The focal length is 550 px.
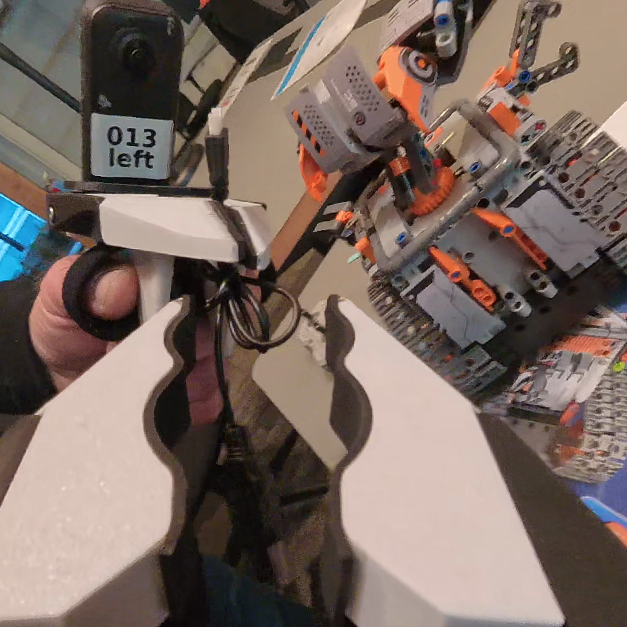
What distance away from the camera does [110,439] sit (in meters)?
0.08

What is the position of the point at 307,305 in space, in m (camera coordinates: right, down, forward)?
(-0.013, -0.006, 0.751)

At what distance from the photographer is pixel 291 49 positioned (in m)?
1.36

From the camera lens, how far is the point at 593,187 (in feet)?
0.98

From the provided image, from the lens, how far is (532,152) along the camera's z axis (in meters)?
0.32

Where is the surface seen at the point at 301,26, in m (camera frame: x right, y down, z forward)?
(-0.040, -0.691, 1.401)

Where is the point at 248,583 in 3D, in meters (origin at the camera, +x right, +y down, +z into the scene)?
(-0.072, 0.295, 0.563)

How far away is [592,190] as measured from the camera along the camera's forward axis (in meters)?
0.30

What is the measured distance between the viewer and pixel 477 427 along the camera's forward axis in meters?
0.09

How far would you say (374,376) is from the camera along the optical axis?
103 millimetres

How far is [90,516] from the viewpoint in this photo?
0.07m

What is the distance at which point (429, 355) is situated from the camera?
1.114ft
